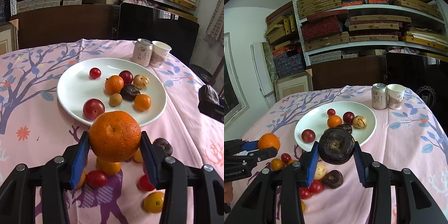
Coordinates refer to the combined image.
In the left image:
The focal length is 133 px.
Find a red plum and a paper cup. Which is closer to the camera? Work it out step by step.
Red plum: pixel (93, 109), depth ≈ 23.4 cm
Paper cup: pixel (160, 54), depth ≈ 41.7 cm
Comparison: 23.4 < 41.7
Closer to the camera: red plum
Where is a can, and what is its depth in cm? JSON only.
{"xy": [143, 51], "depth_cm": 40.5}
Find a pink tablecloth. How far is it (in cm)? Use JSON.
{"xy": [30, 123], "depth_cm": 23.1}
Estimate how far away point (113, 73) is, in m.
0.38
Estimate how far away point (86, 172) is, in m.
0.19
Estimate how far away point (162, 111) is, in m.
0.26
